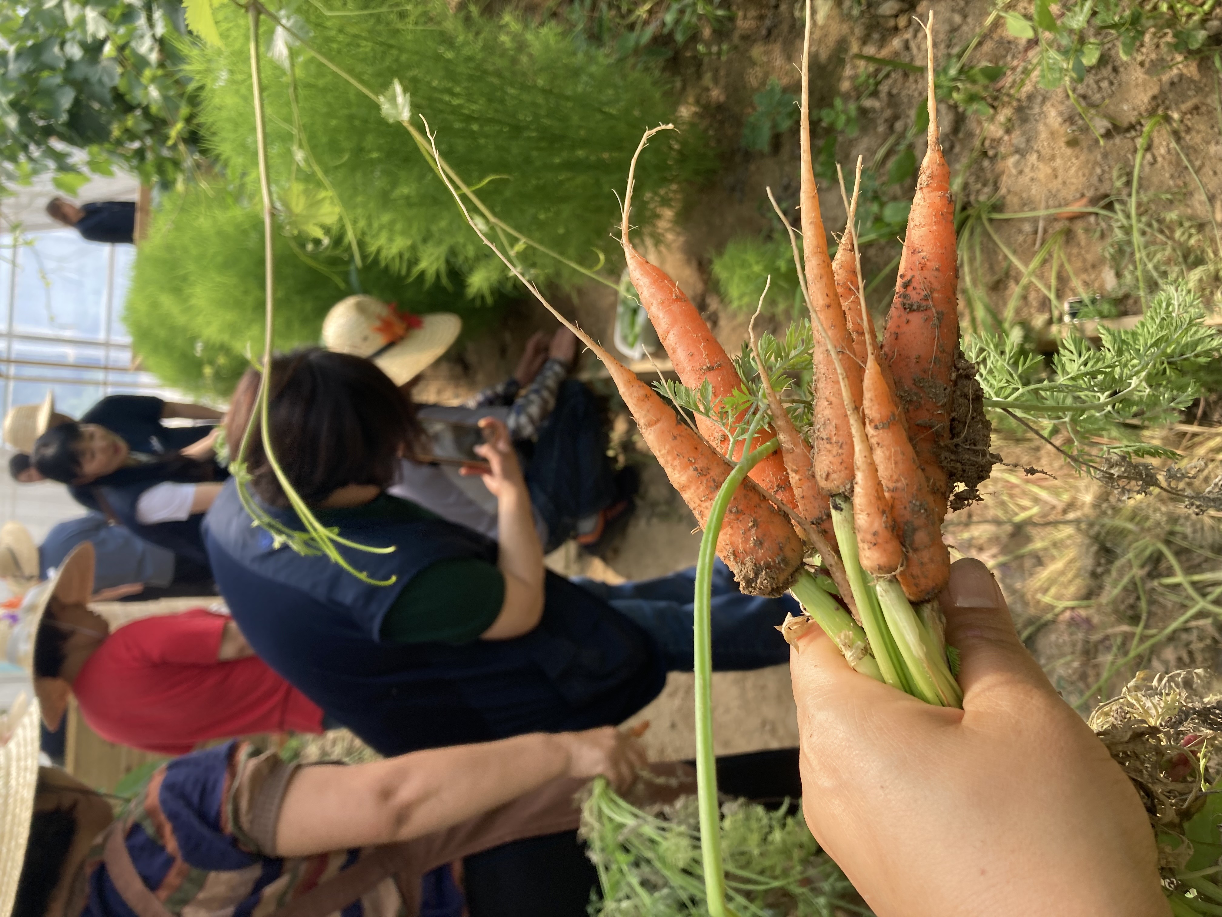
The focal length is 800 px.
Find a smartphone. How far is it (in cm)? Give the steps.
Pixel: (450, 443)
Opposite edges: (424, 438), (486, 461)
Size in pixels = sqrt((486 - 424)^2 + (461 - 438)^2) = 66 px
True size: about 13.5 cm
Depth = focal length * true size / size in pixels = 800 * 13.5 / 66 = 163.6 cm
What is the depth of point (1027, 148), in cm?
113.8
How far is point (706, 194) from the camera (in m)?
1.533
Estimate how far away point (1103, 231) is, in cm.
109.4
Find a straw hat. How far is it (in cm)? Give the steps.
Pixel: (389, 335)
Opposite edges: (323, 324), (452, 342)
Size in pixels = sqrt((452 - 323)^2 + (342 - 324)^2) = 130 px
True size: about 26.7 cm
Depth = focal length * true size / size in pixels = 800 * 26.7 / 130 = 164.3 cm
